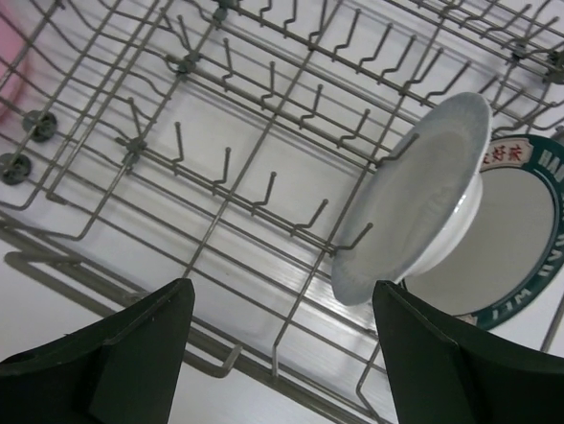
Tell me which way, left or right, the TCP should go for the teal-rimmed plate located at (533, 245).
right
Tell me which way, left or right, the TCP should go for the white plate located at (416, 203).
right
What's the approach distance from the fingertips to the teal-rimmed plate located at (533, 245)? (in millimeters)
74 millimeters
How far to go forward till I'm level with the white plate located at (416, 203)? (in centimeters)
11 centimeters
